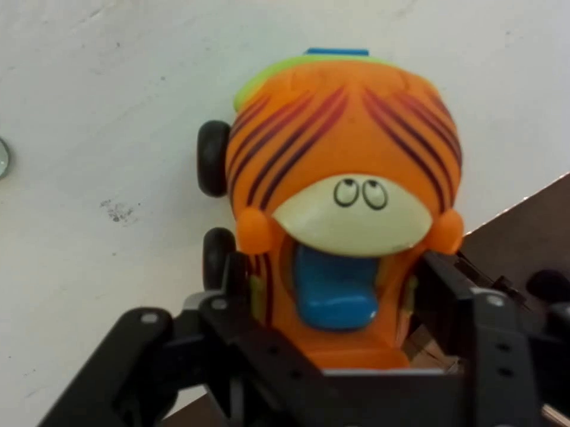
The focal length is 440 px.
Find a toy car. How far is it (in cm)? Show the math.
Location: (333, 161)
Edge pixels: (232, 210), (452, 207)
Size in the image = √((452 − 232)² + (210 − 207)²) = 220 px
Actual size ≈ 6.9 cm
Depth = focal length × actual size / size in the image = 440 × 6.9 / 220 = 13.8 cm
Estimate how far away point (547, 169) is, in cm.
22.6
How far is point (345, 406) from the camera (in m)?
0.08
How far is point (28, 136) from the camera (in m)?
0.18
